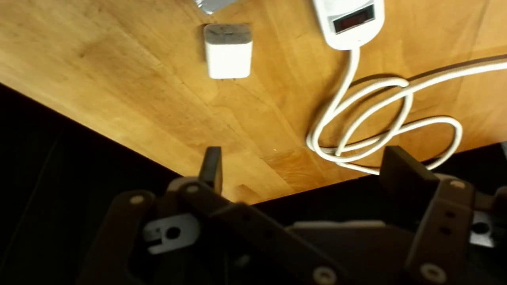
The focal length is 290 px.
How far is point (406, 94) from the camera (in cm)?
36.1
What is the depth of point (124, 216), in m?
0.094
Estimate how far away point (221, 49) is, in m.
0.251
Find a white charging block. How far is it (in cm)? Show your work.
Pixel: (351, 18)
Edge pixels: (320, 25), (382, 25)
Size in the image = 382 - 320 = 62 px
Real size ≈ 5.4 cm
Distance from the camera = focal length * real size / size in the image = 290 * 5.4 / 62 = 25.3 cm
